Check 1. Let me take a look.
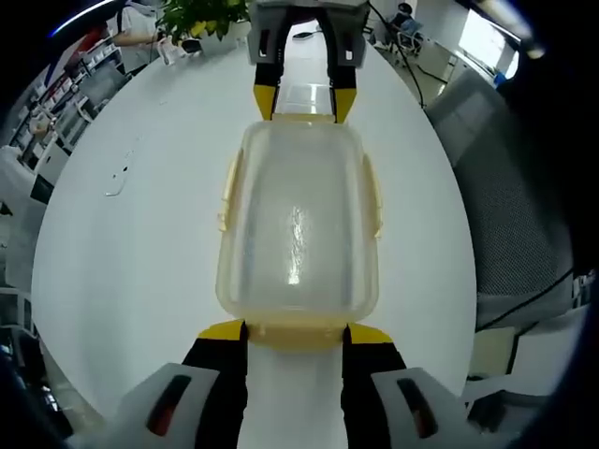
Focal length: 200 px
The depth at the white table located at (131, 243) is 21 cm.
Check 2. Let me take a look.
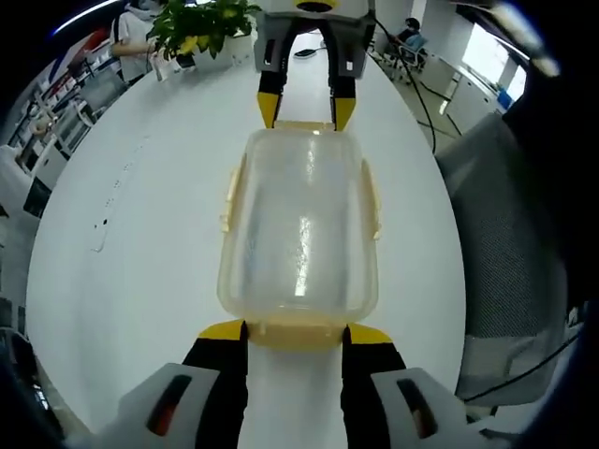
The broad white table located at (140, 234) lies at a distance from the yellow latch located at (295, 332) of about 26 cm.
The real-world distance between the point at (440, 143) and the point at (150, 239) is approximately 241 cm.
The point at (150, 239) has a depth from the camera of 22 cm.
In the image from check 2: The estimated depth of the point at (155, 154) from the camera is 29 cm.
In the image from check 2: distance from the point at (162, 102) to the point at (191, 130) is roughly 27 cm
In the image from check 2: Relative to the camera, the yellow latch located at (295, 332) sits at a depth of 11 cm.
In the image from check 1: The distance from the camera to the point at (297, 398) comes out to 15 cm.
